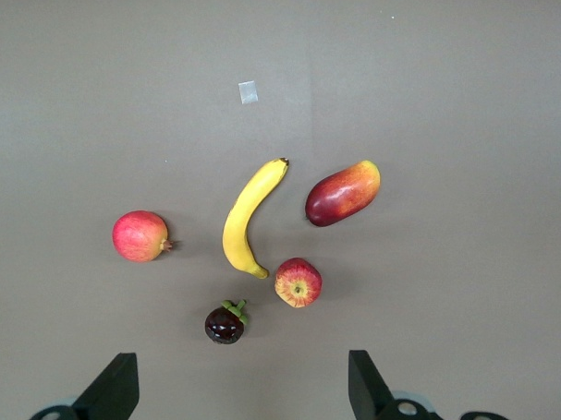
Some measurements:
<question>Is the banana beyond where the jaws end up after a 0.19 m advance along their pointing direction? Answer yes or no.</question>
<answer>yes</answer>
<question>State the distance between the gripper fingertips and the apple.</question>
<answer>~0.360 m</answer>
<question>I want to point straight at the banana. In my camera view, up or down?</question>
<answer>up</answer>
